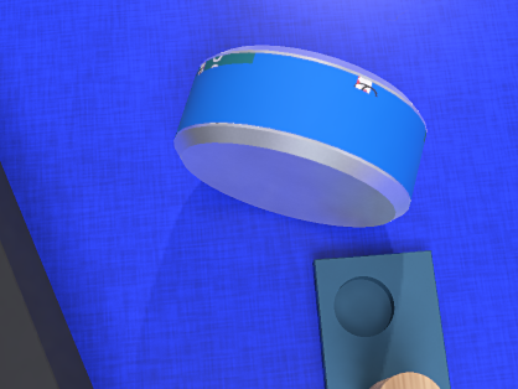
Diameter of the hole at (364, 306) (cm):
2.3
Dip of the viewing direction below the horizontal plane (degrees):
75
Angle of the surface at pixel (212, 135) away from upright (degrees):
32
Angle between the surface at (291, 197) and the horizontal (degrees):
90
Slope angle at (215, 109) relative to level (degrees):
40
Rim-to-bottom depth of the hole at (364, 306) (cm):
0.7
